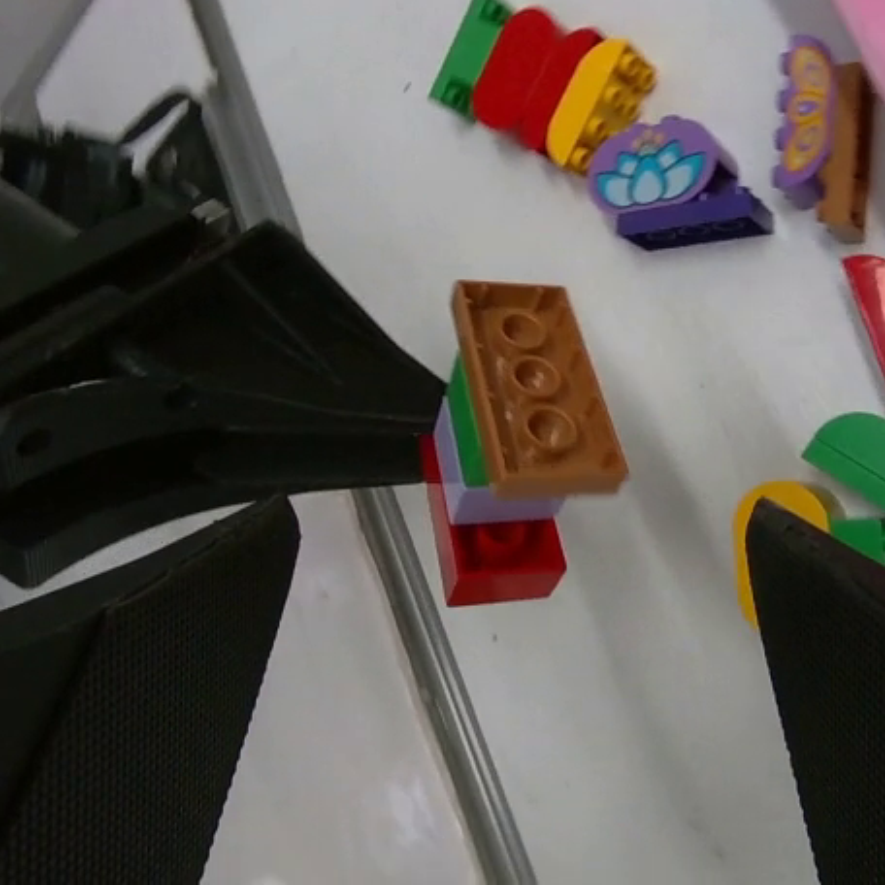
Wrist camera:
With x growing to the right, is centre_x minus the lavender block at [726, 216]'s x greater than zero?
No

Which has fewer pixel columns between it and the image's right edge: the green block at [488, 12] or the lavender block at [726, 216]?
The lavender block

